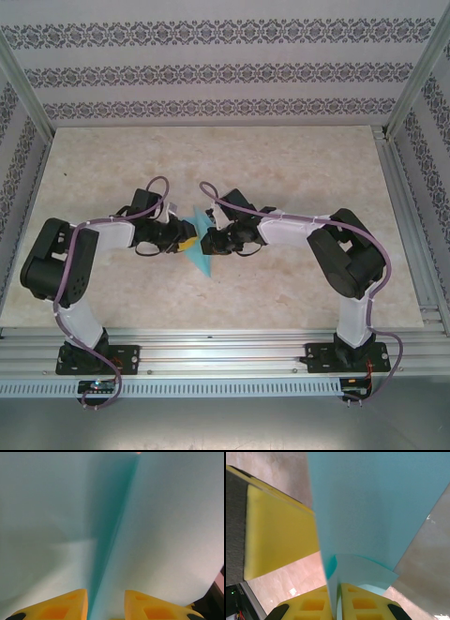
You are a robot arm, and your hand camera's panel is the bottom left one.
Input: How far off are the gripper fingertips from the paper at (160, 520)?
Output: Roughly 5.3 cm.
